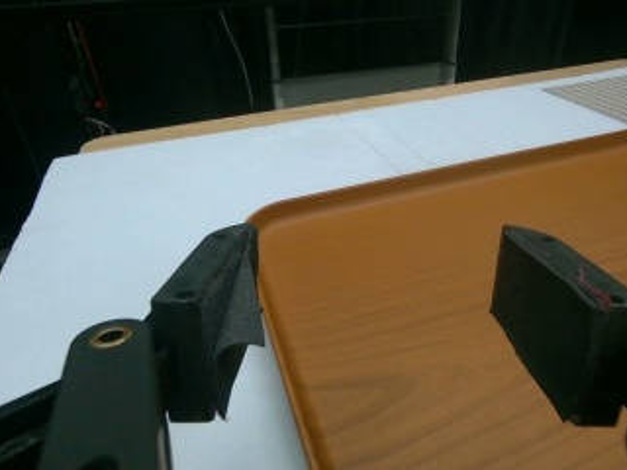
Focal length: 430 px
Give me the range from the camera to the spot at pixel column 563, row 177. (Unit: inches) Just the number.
12.2
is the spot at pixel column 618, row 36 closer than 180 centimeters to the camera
Yes.
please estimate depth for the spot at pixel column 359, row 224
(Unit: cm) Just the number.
27.7
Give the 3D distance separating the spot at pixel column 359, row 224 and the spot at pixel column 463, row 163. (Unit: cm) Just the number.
10.2
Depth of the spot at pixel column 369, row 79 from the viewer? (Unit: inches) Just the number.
67.8
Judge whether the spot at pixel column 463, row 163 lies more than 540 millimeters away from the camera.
No.
